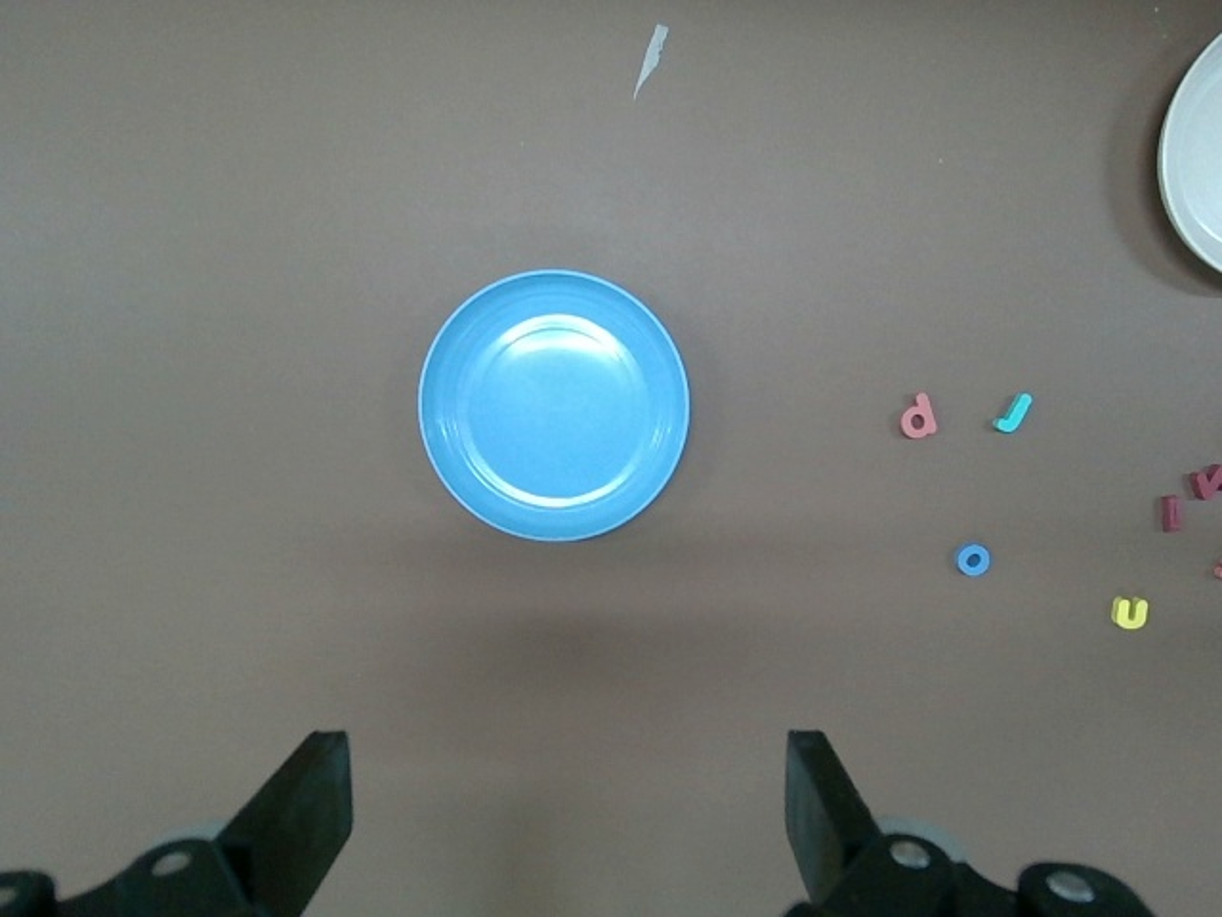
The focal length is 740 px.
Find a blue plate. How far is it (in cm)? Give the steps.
Location: (554, 381)
Edges: (419, 405), (688, 405)
Apparent size = 688 - 419 = 269 px
True size ≈ 19.6 cm
Distance from the camera = focal length * true size / apparent size = 740 * 19.6 / 269 = 53.9 cm
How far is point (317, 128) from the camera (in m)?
0.535
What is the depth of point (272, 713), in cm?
59.1
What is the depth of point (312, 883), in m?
0.130
